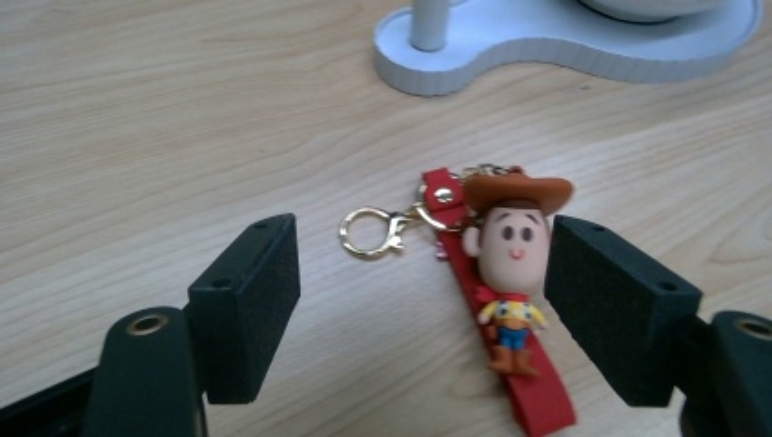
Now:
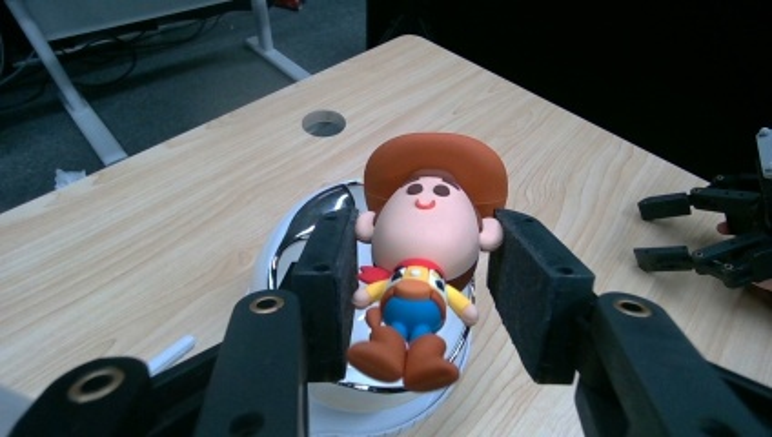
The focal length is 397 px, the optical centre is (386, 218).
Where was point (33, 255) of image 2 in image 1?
out of view
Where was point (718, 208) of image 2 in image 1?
out of view
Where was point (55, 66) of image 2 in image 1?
out of view
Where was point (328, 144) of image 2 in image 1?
out of view
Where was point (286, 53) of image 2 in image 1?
out of view
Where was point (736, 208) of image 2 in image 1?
out of view
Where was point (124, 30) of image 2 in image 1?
out of view
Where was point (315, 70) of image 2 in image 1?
out of view
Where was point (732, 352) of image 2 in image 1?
out of view
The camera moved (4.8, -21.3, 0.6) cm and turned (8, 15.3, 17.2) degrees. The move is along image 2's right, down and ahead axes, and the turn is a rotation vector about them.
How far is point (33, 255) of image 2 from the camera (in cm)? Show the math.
Same point in image 1: out of view, so can't triangulate
Depth ≈ 31.4 cm
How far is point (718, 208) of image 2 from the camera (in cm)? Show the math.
Same point in image 1: out of view, so can't triangulate
Depth ≈ 34.5 cm
